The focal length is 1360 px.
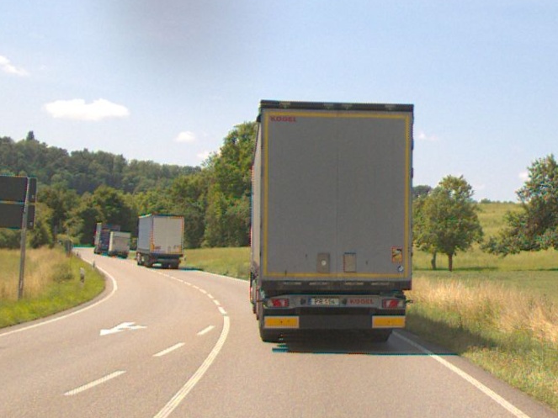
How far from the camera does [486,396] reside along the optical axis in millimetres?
15097

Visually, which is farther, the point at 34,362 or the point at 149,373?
the point at 34,362

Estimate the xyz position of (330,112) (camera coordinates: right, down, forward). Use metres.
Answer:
(0.83, -1.49, 22.01)

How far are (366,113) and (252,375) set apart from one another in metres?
5.72

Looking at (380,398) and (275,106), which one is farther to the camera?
(275,106)

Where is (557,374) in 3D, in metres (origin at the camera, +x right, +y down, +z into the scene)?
(3.60, 2.05, 17.33)

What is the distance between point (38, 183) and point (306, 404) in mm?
29667

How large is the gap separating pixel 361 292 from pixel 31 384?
9440 mm

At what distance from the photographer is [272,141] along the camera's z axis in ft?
71.5

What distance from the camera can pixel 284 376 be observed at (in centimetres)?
1794

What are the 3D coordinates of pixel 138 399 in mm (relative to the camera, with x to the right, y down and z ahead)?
(-1524, 1992, 15077)

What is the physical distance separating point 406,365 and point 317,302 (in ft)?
10.2

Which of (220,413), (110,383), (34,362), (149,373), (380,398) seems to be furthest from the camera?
(34,362)

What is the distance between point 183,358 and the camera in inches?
826

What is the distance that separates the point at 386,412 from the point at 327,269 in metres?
8.36

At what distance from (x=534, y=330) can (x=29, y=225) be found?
21.6 meters

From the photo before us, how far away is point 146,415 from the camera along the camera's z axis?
1350cm

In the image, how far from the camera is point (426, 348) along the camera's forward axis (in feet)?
76.0

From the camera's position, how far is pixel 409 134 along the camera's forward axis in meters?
21.8

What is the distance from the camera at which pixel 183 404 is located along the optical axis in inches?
570

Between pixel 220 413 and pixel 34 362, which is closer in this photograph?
pixel 220 413

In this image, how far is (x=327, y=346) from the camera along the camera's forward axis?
24.0 m

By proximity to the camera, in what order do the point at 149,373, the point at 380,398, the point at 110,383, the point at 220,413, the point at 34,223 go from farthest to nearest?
the point at 34,223
the point at 149,373
the point at 110,383
the point at 380,398
the point at 220,413
